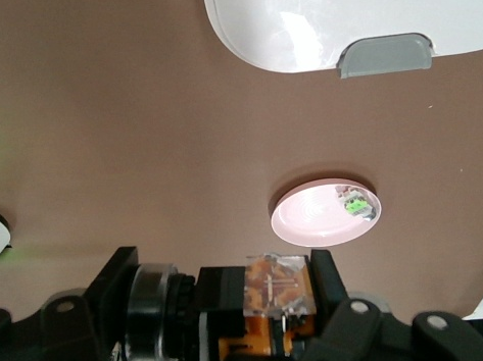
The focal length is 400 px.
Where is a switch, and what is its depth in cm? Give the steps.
Position in the image: (278, 279)
Edges: (244, 286), (310, 286)
Apparent size = 310 - 244 = 66 px
Real size ≈ 2.2 cm
Depth = focal length * real size / apparent size = 400 * 2.2 / 66 = 13.3 cm
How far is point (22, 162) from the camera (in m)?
0.555
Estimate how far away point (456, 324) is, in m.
0.102
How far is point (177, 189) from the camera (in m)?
0.613
